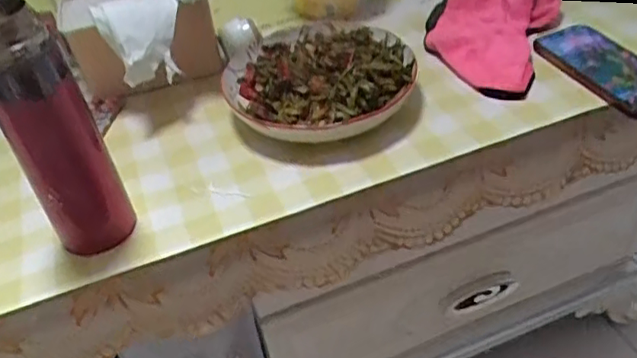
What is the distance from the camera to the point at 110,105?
705mm

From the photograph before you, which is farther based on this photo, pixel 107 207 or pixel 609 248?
pixel 609 248

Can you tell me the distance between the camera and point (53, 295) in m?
0.506

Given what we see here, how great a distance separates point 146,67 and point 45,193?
192 mm

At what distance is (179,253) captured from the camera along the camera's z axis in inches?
21.00

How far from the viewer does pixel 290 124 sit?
612 mm

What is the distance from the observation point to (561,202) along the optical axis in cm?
77.0

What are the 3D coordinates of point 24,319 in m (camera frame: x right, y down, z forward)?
(-0.249, 0.119, 0.510)

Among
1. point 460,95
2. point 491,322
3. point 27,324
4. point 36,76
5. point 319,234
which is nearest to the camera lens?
point 36,76

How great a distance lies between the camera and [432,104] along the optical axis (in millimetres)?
639

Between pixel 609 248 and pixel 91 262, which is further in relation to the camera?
pixel 609 248

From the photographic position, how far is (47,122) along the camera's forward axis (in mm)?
459

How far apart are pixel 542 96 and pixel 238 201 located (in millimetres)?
368

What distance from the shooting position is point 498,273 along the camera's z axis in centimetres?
80.7

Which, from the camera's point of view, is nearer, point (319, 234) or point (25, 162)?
point (25, 162)

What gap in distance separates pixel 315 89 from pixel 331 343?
0.332m

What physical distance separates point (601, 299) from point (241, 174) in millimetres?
668

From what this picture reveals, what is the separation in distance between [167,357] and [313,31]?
0.426 m

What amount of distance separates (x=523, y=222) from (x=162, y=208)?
45.6 centimetres

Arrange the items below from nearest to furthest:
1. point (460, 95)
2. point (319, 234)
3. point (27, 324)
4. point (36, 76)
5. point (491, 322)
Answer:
point (36, 76) → point (27, 324) → point (319, 234) → point (460, 95) → point (491, 322)

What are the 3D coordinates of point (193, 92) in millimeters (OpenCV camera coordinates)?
(-150, -104, 719)

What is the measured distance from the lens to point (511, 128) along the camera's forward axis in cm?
63.6

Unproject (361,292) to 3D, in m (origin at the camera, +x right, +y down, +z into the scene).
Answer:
(0.052, 0.136, 0.724)
